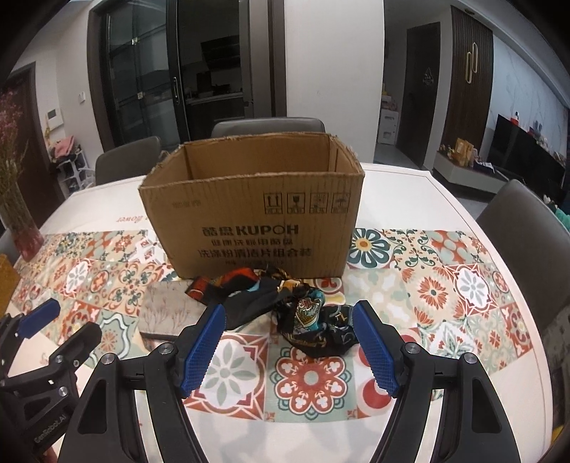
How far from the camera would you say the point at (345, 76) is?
0.980m.
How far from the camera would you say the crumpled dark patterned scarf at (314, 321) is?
0.174m.
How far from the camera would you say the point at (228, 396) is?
0.177m.
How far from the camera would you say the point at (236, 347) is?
0.219m.
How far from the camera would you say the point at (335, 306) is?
0.222m.
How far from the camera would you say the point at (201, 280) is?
0.246m.
